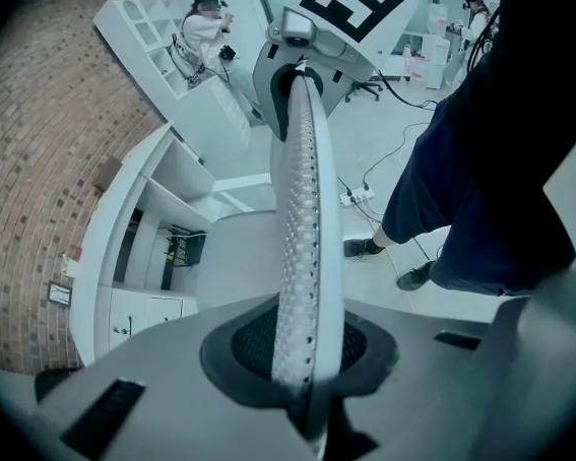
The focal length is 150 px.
pixel (222, 119) further than 20in from cam
Return a boolean.
Answer: true
What's the depth of pixel (203, 204) in this frame?
Answer: It's about 45.9in away.
how far away is pixel (183, 308) from the camera in this shot
Answer: Looks like 27.2in.
Compute the depth of pixel (231, 91) in camera coordinates.
Answer: Around 43.0in.
Judging from the image, how far is pixel (162, 237) from pixel (203, 204)?
Answer: It comes to 17.0in.
Estimate the camera's range to pixel (396, 108).
Answer: About 45.8in from the camera.
how far between pixel (396, 108) and pixel (396, 140)
Answer: Close to 25.3in.
What's the range from the camera to pixel (396, 140)?
Answer: Maybe 40.3in.
